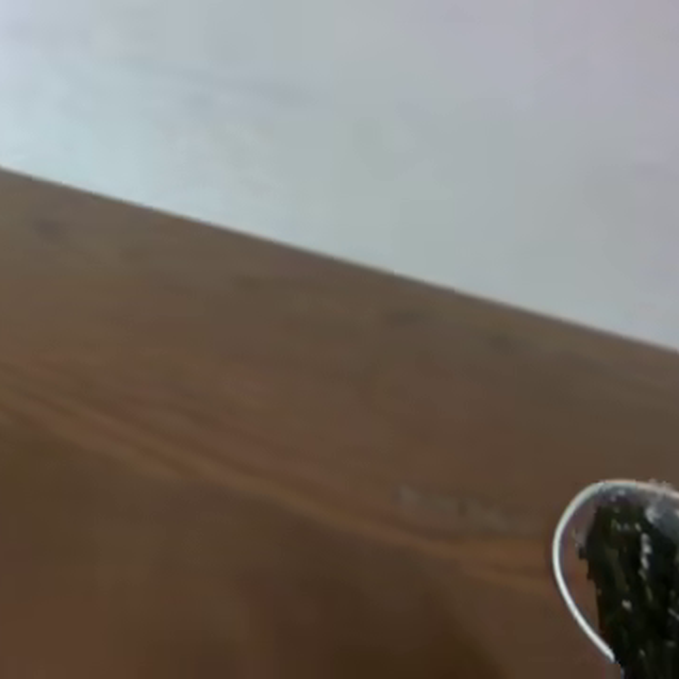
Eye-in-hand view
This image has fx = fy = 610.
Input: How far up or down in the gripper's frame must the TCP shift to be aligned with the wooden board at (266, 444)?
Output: 13.9 cm down
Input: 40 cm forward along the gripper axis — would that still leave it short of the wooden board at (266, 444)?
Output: no
